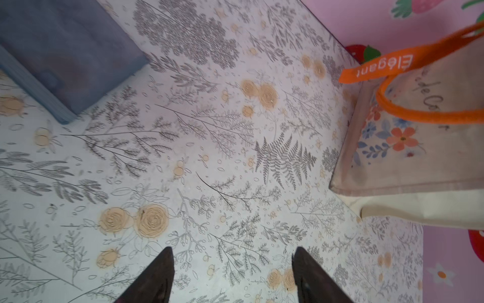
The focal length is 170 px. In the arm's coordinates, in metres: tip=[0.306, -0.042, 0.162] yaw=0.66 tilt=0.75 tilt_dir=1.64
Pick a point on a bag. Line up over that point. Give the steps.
Bag: pixel (409, 171)
Spot straight below the gripper: (185, 211)
Error right in the image ≈ 0.329 m
Error up in the image ≈ 0.052 m
Image right, in the arm's axes = (cos(yaw), sin(yaw)) = (cos(0.66), sin(0.66)) = (0.790, 0.613)
Image up, in the arm's axes = (-sin(yaw), cos(yaw)) = (-0.613, 0.790)
Move = error right × image right + error up × image up = 0.329 × (0.790, 0.613) + 0.052 × (-0.613, 0.790) = (0.228, 0.243) m
Goal = tip + move = (0.306, -0.042) + (0.228, 0.243) = (0.534, 0.201) m
Distance to move = √(0.228² + 0.243²) = 0.333 m
Lined up to begin with (within 0.02 m)? 0.333 ≥ 0.02, so no
